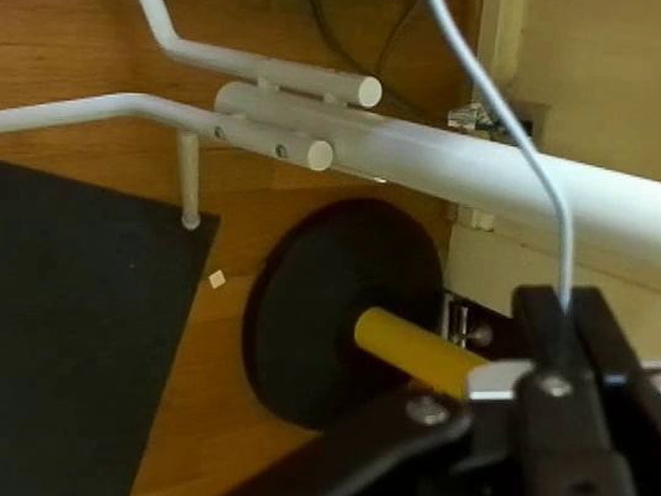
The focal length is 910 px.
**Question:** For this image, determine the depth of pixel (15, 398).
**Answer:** 106.2 centimeters

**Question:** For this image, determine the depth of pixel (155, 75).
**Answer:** 106.2 centimeters

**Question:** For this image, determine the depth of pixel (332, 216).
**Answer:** 125.3 centimeters

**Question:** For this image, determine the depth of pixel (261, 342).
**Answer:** 123.0 centimeters

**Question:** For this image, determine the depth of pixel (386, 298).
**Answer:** 135.1 centimeters

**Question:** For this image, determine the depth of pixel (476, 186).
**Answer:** 48.8 centimeters

